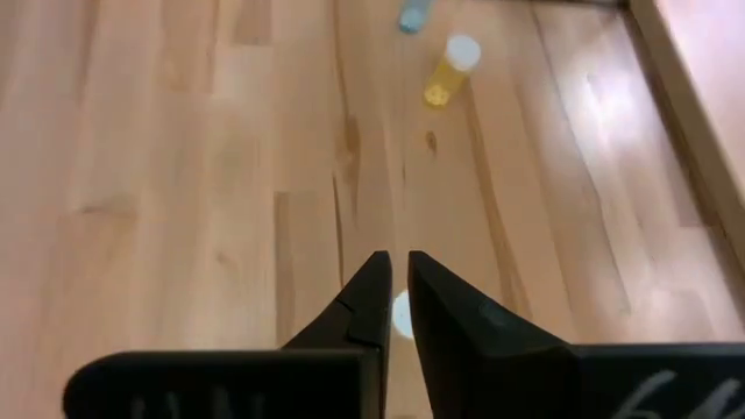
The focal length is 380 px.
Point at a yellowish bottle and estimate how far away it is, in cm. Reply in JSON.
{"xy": [461, 57], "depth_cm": 27.3}
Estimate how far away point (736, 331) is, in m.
0.312
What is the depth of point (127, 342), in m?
0.222
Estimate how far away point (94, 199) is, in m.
0.245
